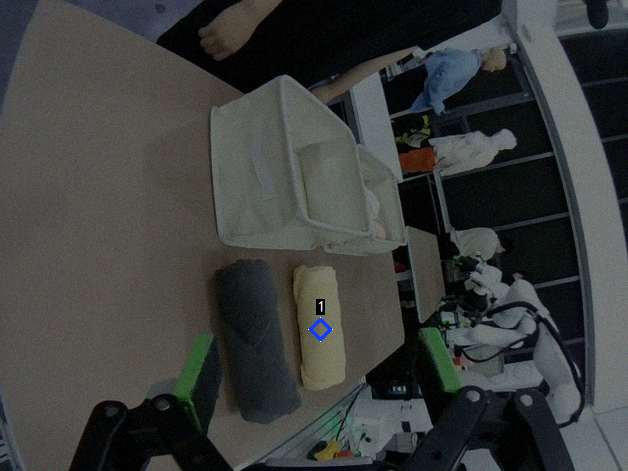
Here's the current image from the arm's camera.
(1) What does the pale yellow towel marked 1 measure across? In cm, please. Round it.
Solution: 7cm
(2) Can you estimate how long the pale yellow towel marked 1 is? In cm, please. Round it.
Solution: 21cm
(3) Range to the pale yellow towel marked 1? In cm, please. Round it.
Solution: 58cm
